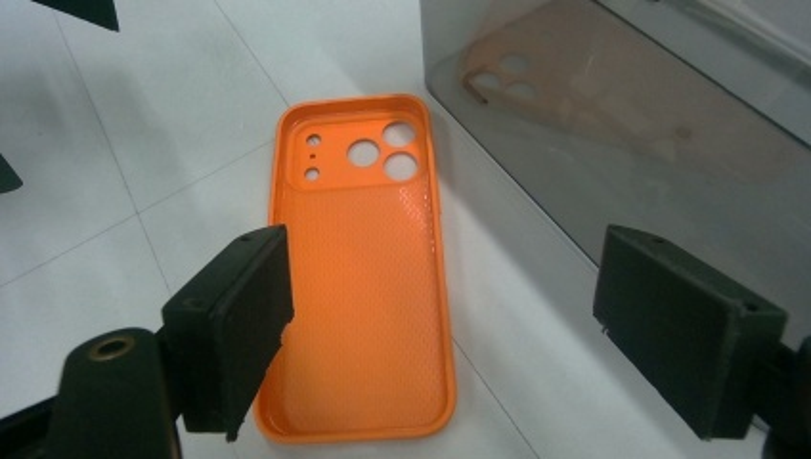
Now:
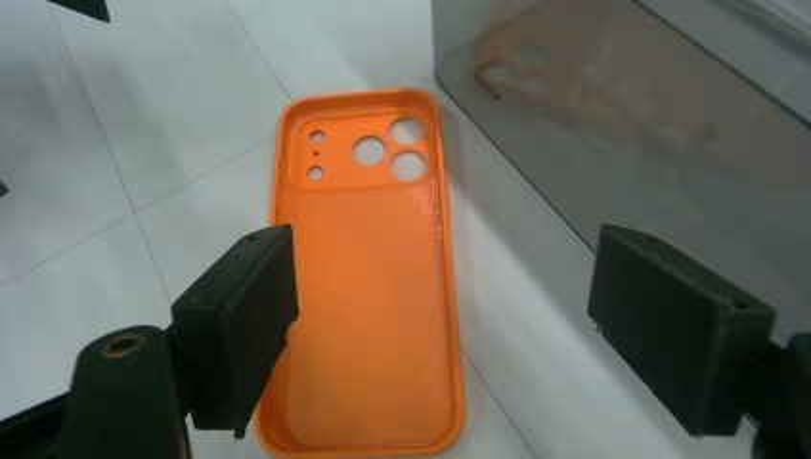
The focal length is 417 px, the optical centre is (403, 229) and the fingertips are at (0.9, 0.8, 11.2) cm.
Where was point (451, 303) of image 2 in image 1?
[442, 295]
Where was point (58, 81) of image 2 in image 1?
[64, 90]
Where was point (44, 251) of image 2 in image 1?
[49, 250]
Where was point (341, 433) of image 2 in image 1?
[337, 419]
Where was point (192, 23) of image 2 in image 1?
[194, 36]
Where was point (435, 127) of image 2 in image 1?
[425, 130]
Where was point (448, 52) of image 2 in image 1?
[438, 61]
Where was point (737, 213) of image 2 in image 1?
[713, 208]
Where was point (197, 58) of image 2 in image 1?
[199, 68]
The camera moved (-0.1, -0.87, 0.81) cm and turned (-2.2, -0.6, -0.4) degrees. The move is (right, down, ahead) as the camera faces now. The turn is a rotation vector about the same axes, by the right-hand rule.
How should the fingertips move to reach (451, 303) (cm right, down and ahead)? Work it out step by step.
Same point in image 1: (442, 295)
Lens distortion: small
Without the rotation = (442, 295) rotated by (2.2, 0.6, 0.4) degrees = (446, 279)
Parallax in y = 279 − 303 = -24 px
Pixels from centre = 279 − 229 = 50 px
Depth = (focal length × move down − pixels from centre × move ahead) ÷ parallax = (417 × (-0.87) − 50 × 0.81) ÷ (-24) = (-362.79 − 40.5) ÷ (-24) = -403.29 ÷ (-24) = 16.8 cm
Right of the camera = (x − centre x) × depth ÷ focal length = (451 − 403) × 16.8 ÷ 417 = 1.9 cm
Down from the camera = (y − centre y) × depth ÷ focal length = (303 − 229) × 16.8 ÷ 417 = 3.0 cm
Offset = (right, down, depth) − fingertips = (1.9, 3.0, 16.8) − (0.9, 0.8, 11.2) = (1.0, 2.2, 5.6) cm
Between the fingers? no
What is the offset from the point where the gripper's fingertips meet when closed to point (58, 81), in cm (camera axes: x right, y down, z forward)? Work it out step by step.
Same point in image 1: (64, 90)
Lens distortion: small
Without the rotation = (64, 90) rotated by (2.2, 0.6, 0.4) degrees = (68, 71)
Parallax in x = 68 − 58 = 10 px
Pixels from centre = 68 − 403 = -335 px
Depth = (focal length × move right − pixels from centre × move ahead) ÷ parallax = (417 × (-0.1) − (-335) × 0.81) ÷ 10 = (-41.7 − (-271.35)) ÷ 10 = 229.65 ÷ 10 = 23.0 cm
Right of the camera ≈ -19.3 cm
Down from the camera ≈ -8.3 cm
Offset = (right, down, depth) − fingertips = (-19.3, -8.3, 23.0) − (0.9, 0.8, 11.2) = (-20.2, -9.1, 11.8) cm
Between the fingers? no
